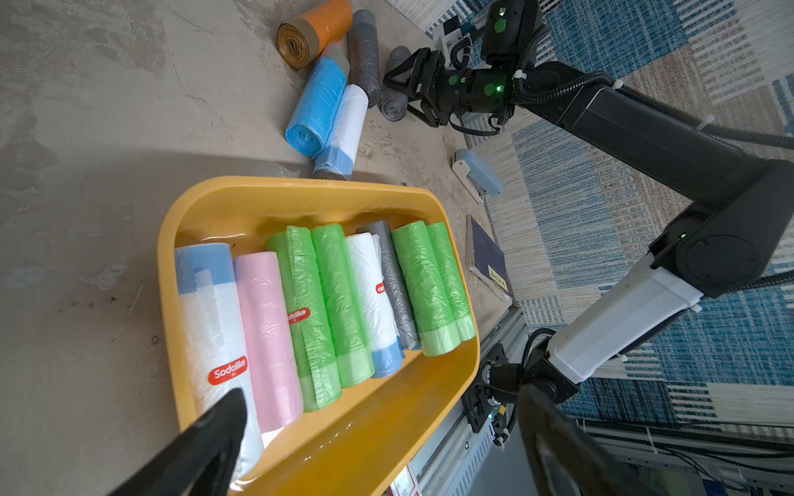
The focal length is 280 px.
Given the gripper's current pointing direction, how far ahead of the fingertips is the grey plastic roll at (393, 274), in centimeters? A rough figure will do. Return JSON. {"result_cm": 22}
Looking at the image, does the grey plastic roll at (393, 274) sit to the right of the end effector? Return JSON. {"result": true}
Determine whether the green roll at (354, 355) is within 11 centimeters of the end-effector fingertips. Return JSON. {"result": false}
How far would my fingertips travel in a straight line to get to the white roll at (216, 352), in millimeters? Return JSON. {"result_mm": 145}
